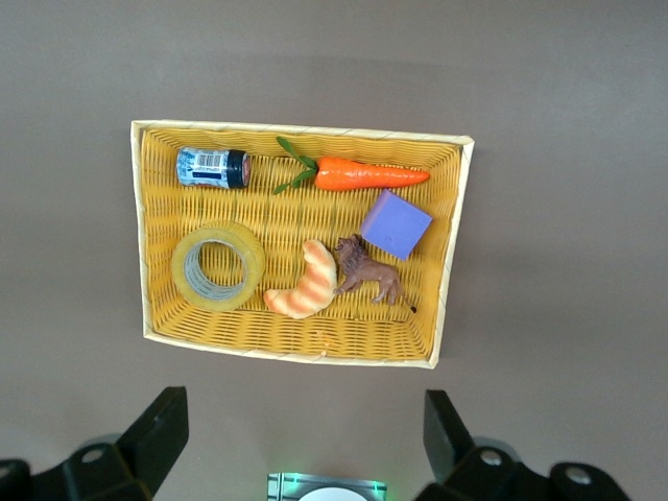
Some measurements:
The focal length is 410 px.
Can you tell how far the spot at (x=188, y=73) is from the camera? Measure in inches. Roughly 19.8 in.
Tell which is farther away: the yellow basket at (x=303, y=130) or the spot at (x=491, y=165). That would be the spot at (x=491, y=165).
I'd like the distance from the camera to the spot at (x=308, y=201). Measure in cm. Somewhere near 53.8 cm.
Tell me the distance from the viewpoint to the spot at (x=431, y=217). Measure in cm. Estimated at 52.0 cm.
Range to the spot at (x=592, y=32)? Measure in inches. Approximately 18.8 in.
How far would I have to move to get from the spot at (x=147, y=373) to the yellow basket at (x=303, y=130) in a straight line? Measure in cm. approx 43.9 cm
